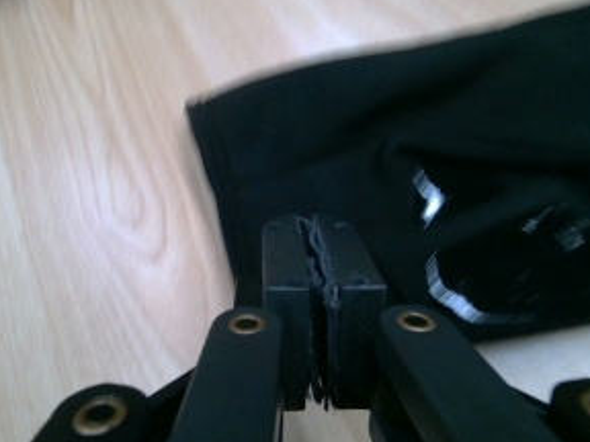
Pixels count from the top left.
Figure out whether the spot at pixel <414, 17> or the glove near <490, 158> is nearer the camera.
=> the glove near <490, 158>
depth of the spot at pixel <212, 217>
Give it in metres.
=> 0.130 metres
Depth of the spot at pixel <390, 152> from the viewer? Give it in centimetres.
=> 12.4 centimetres
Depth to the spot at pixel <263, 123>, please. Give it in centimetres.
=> 13.3 centimetres
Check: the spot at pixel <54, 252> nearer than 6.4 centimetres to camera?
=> nope
